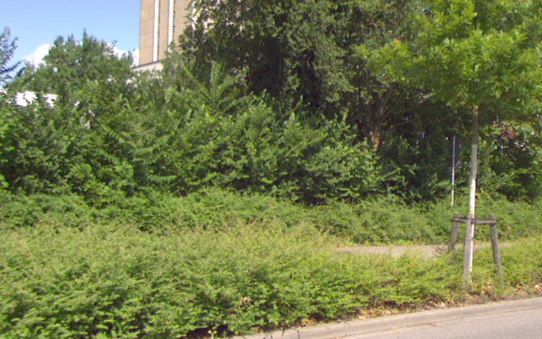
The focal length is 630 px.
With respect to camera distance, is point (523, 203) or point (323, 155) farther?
point (523, 203)

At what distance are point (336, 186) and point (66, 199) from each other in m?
7.56

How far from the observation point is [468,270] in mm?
8593

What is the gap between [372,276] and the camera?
23.8ft

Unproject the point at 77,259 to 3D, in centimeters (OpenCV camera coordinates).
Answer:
(-175, 79, 566)

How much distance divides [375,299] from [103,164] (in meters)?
7.24

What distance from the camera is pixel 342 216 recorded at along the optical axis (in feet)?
51.1

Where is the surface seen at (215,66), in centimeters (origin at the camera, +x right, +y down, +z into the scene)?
(-142, -254, 1642)

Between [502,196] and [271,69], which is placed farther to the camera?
[502,196]

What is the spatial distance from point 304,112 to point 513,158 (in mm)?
11173

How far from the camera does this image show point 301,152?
15.8 metres

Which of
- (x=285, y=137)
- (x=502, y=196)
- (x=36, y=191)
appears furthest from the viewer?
(x=502, y=196)

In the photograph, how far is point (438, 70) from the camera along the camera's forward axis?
29.1ft

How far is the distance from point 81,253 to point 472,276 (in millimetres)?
5935

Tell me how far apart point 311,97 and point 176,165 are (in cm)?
677

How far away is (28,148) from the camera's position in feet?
38.2

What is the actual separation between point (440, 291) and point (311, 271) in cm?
231

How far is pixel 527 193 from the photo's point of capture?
22310 millimetres

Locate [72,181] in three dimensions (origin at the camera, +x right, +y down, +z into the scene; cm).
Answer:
(-390, 25, 1238)

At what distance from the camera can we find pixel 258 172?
1507 cm

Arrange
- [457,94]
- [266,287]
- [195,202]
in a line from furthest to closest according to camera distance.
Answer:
[195,202], [457,94], [266,287]

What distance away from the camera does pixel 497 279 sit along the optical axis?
878 centimetres

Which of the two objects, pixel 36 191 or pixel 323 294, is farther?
pixel 36 191
